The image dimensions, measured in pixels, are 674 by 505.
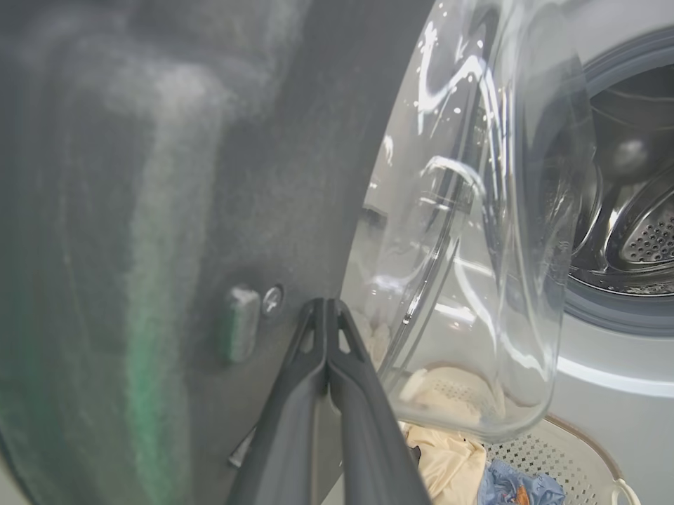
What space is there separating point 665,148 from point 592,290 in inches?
7.10

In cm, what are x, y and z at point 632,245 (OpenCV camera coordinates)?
(36.7, -0.8, 43.7)

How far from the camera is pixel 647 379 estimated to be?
17.31 inches

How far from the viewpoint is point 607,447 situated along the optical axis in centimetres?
48.6

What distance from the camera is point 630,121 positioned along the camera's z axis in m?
0.388

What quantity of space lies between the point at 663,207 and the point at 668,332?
153 millimetres

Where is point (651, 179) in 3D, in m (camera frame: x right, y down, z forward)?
(0.362, -0.085, 0.406)

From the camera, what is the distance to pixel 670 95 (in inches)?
14.12

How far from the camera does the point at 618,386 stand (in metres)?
0.456

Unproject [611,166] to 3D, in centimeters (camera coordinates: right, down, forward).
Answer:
(32.6, -10.2, 42.2)

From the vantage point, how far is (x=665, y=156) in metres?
0.391

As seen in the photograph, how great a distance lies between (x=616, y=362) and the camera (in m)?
0.455

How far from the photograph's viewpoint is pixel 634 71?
355mm

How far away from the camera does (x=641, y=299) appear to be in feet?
1.427
